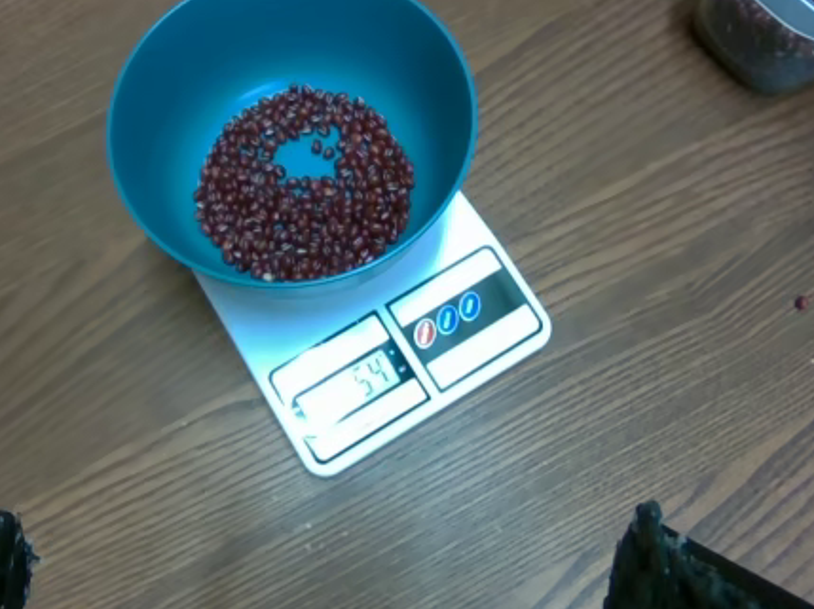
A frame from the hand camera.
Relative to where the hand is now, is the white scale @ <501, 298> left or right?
Right.
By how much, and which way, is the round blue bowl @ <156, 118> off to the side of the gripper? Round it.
Left 9 centimeters.
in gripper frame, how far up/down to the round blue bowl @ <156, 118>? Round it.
Up 3 centimeters.
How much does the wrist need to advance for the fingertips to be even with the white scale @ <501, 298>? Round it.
About 24 centimeters.
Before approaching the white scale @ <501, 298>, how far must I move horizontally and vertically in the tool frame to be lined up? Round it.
Right 9 centimeters, down 6 centimeters.
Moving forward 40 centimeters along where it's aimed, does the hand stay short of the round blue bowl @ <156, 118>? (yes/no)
No.
